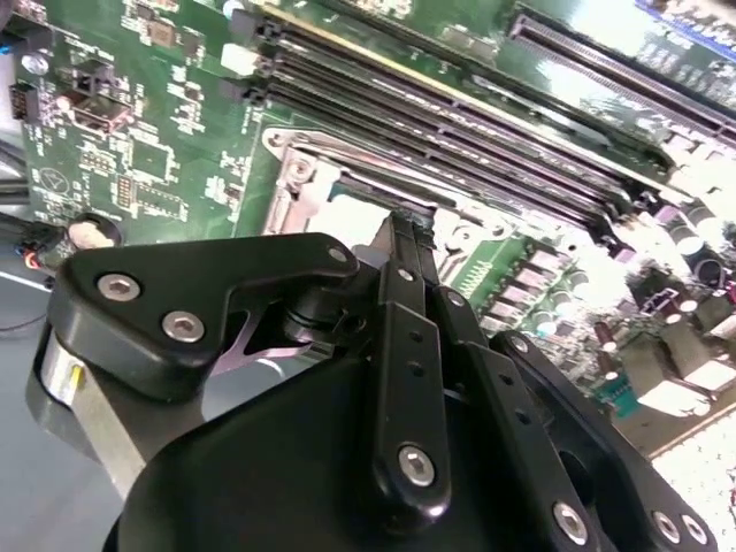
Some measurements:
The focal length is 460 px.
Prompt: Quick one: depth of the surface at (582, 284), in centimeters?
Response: Close to 18.9 cm.

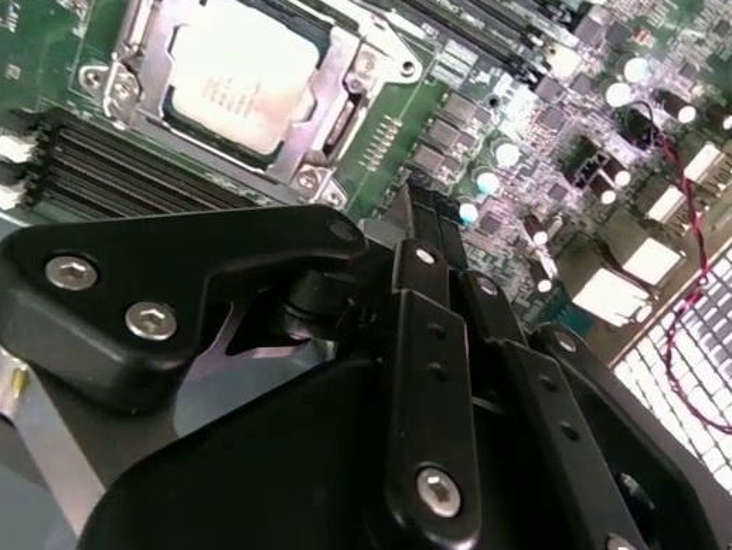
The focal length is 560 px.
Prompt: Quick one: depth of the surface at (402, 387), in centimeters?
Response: Close to 7.6 cm.

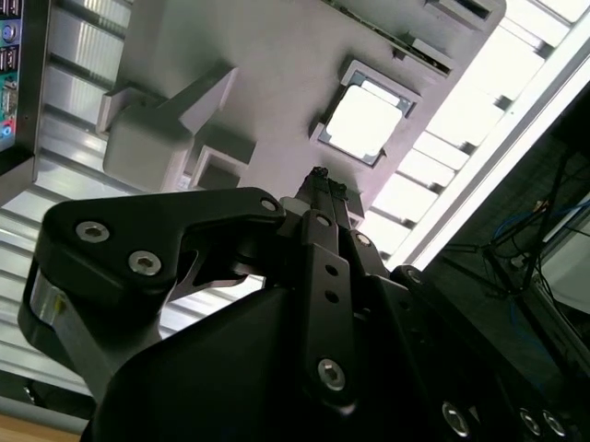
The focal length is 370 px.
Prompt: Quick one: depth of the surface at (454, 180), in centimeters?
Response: Close to 30.1 cm.

